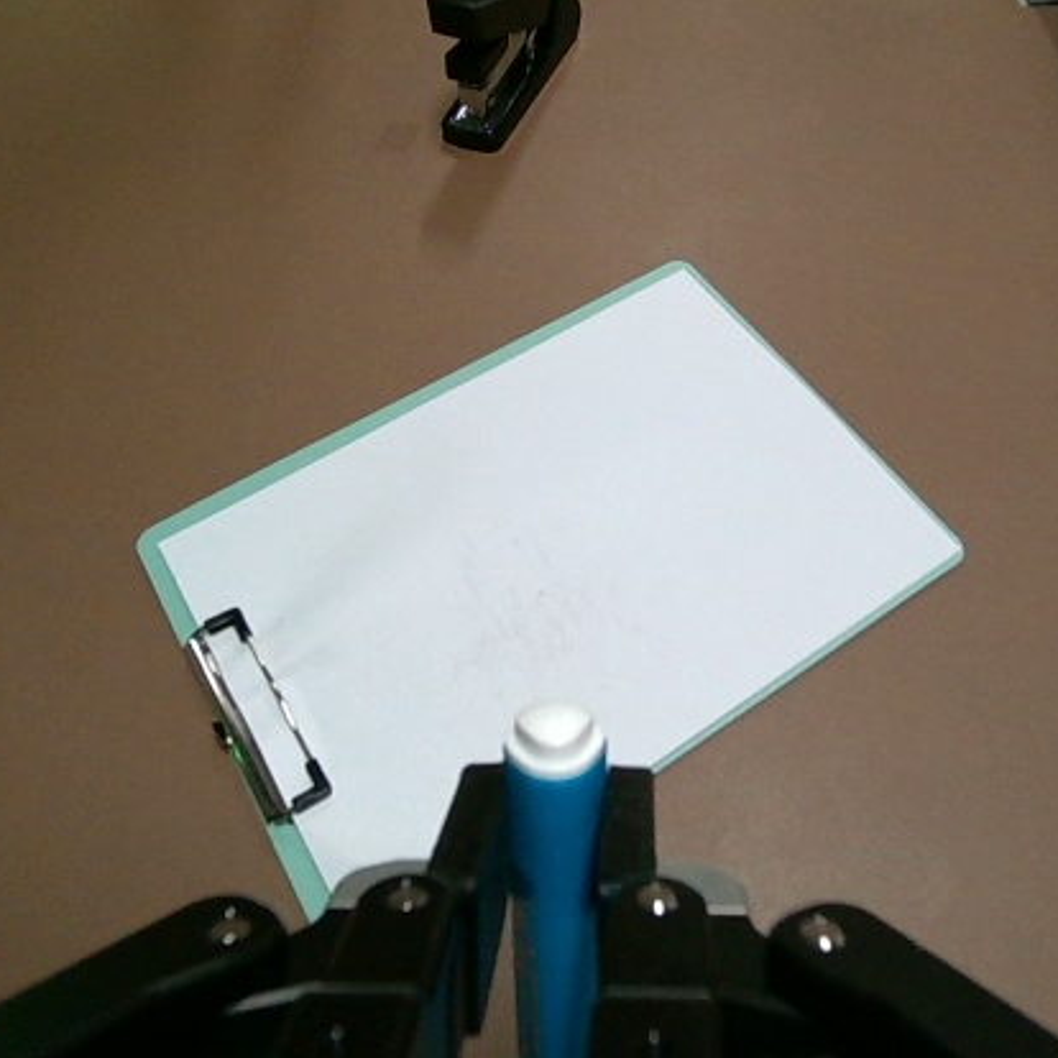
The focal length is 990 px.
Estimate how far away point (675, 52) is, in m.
0.643
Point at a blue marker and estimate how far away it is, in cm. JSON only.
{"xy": [555, 747], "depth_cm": 13.8}
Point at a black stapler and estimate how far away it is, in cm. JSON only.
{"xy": [509, 19], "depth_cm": 56.0}
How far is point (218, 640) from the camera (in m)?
0.418
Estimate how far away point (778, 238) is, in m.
0.551
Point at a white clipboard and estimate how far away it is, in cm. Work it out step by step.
Position in the image: (624, 520)
Endpoints: (225, 739), (845, 424)
Size in pixels = √((845 - 225)² + (739 - 424)²) = 695 px
Actual size ≈ 30.8 cm
Depth = focal length · actual size / size in pixels = 990 · 30.8 / 695 = 43.9 cm
